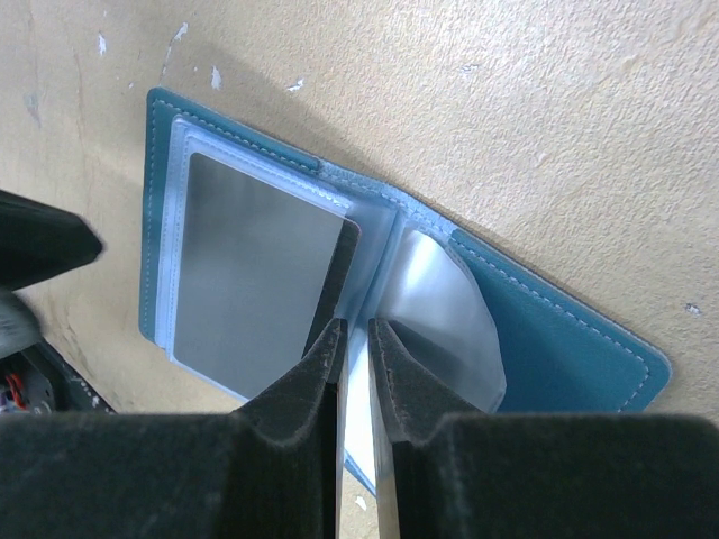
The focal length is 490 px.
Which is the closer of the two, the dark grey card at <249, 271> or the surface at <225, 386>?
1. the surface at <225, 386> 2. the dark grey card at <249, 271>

2

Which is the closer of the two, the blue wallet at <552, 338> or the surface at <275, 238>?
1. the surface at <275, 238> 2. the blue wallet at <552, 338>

2

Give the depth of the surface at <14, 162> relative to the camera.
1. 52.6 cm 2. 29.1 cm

2

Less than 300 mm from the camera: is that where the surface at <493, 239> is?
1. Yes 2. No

1

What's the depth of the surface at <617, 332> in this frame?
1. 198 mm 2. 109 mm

2

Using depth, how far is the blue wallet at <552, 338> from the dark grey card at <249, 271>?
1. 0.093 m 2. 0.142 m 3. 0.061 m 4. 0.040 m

1

